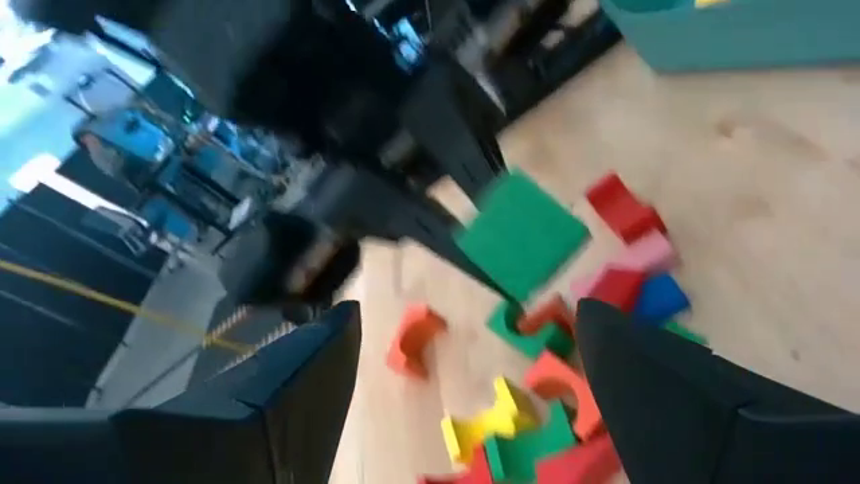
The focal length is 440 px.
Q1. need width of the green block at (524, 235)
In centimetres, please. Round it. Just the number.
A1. 3

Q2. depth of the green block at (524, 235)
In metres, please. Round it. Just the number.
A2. 0.13

